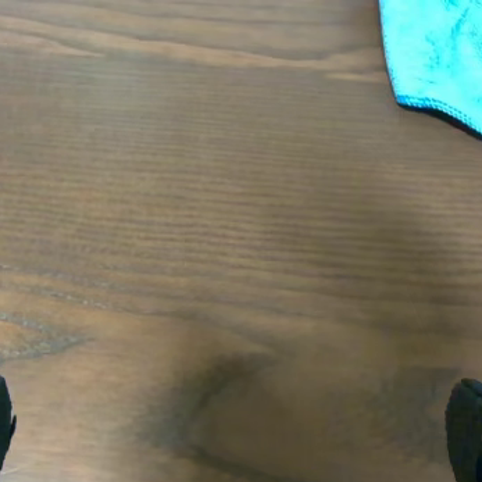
[request] What left-right and up-down translation of the end effector aligns it with the cloth at (479, 68), leaving depth alone? (Unit: cm)
[reply] right by 15.5 and up by 5.8
[request] How far ahead along the tool axis is the cloth at (479, 68) from the TCP? (Unit: cm)
[reply] 22.3
